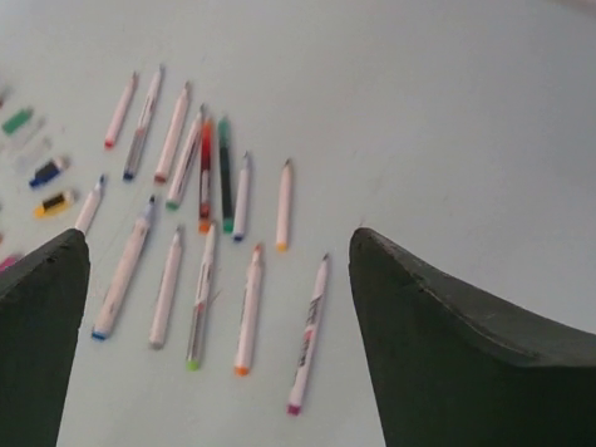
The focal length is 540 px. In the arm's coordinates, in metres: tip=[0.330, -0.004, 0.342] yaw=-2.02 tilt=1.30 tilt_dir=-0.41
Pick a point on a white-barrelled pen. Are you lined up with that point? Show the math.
White-barrelled pen: pixel (166, 295)
Spot straight below the gripper: (279, 354)
Error right in the image ≈ -0.098 m
Error up in the image ≈ 0.052 m
Image right, in the arm's axes = (cos(yaw), sin(yaw)) = (cos(-2.02), sin(-2.02)) = (-0.434, -0.901)
Image up, in the arm's axes = (-sin(yaw), cos(yaw)) = (0.901, -0.434)
Move = error right × image right + error up × image up = -0.098 × (-0.434, -0.901) + 0.052 × (0.901, -0.434) = (0.089, 0.066) m
Goal = tip + move = (0.330, -0.004) + (0.089, 0.066) = (0.419, 0.062) m
Length of the move = √(0.089² + 0.066²) = 0.111 m
Lined up (within 0.02 m)? 0.111 ≥ 0.02, so no
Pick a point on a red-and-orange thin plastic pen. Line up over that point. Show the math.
Red-and-orange thin plastic pen: pixel (206, 128)
Spot straight below the gripper: (279, 354)
Error right in the image ≈ -0.062 m
Error up in the image ≈ 0.216 m
Image right, in the arm's axes = (cos(yaw), sin(yaw)) = (cos(-2.02), sin(-2.02)) = (-0.434, -0.901)
Image up, in the arm's axes = (-sin(yaw), cos(yaw)) = (0.901, -0.434)
Move = error right × image right + error up × image up = -0.062 × (-0.434, -0.901) + 0.216 × (0.901, -0.434) = (0.222, -0.038) m
Goal = tip + move = (0.330, -0.004) + (0.222, -0.038) = (0.552, -0.042) m
Length of the move = √(0.222² + (-0.038)²) = 0.225 m
Lined up to begin with (within 0.02 m)? 0.225 ≥ 0.02, so no
